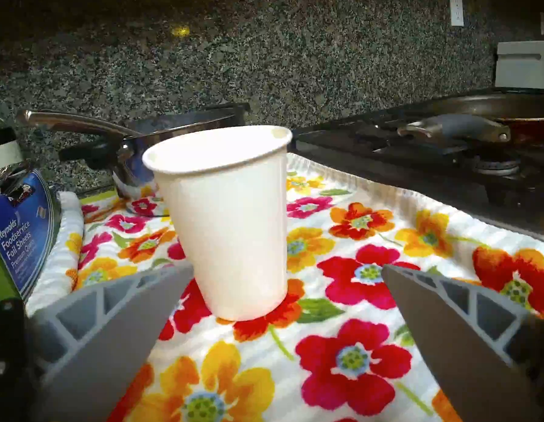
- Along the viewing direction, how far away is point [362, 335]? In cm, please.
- Around 16 centimetres.
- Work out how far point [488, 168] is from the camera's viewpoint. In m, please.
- That's 0.29 metres.
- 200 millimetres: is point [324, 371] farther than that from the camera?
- no
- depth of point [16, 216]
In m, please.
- 0.24 metres.
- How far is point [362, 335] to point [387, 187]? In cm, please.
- The distance is about 18 centimetres.
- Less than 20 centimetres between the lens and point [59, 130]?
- no
